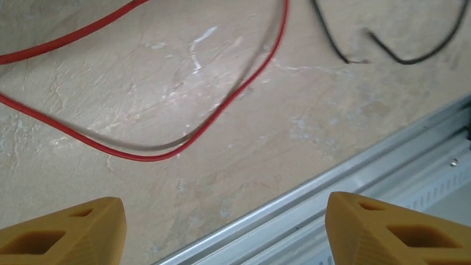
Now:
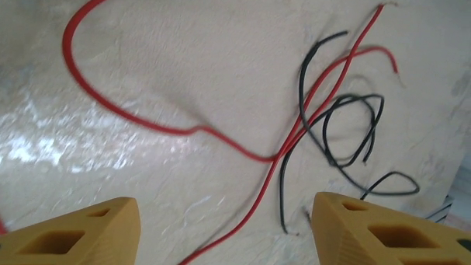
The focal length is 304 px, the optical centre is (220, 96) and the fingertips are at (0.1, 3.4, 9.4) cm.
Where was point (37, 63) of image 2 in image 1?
out of view
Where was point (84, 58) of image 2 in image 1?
out of view
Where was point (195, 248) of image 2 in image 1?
[226, 93]
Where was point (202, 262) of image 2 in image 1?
[244, 109]
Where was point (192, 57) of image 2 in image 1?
out of view
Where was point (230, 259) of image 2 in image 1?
[280, 103]
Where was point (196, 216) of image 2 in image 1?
[208, 54]
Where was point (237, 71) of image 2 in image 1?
out of view
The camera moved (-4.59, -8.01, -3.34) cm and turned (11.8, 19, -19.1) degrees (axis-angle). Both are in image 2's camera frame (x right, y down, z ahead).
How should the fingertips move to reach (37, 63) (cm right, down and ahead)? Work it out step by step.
Match in image 1: out of view, so can't triangulate
Depth by eye ~ 12.1 cm
Right of the camera = (x - centre x) * depth / focal length = (37 - 220) * 12.1 / 304 = -7.3 cm
Down from the camera = (y - centre y) * depth / focal length = (63 - 96) * 12.1 / 304 = -1.3 cm
Offset = (right, down, depth) - fingertips = (-7.3, -1.3, 12.1) - (0.1, 3.4, 9.4) = (-7.4, -4.7, 2.7) cm
Would the fingertips close on that exact spot? no
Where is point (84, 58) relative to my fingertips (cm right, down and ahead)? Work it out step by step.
Match in image 1: out of view, so can't triangulate
Depth by eye ~ 13.1 cm
Right of the camera = (x - centre x) * depth / focal length = (84 - 220) * 13.1 / 304 = -5.9 cm
Down from the camera = (y - centre y) * depth / focal length = (58 - 96) * 13.1 / 304 = -1.6 cm
Offset = (right, down, depth) - fingertips = (-5.9, -1.6, 13.1) - (0.1, 3.4, 9.4) = (-6.0, -5.0, 3.7) cm
Would the fingertips close on that exact spot? no
